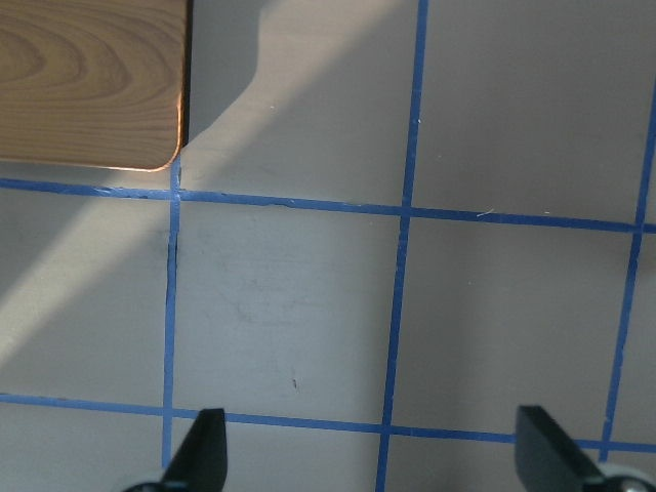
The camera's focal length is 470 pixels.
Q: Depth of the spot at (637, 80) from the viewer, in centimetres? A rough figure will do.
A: about 47 centimetres
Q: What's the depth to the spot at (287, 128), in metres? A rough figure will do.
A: about 0.48 metres
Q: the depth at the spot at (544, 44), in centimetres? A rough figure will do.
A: about 47 centimetres
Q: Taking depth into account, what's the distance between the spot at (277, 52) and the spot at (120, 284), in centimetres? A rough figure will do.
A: about 29 centimetres
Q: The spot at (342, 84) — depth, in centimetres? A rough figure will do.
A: about 48 centimetres
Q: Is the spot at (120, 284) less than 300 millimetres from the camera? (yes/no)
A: no
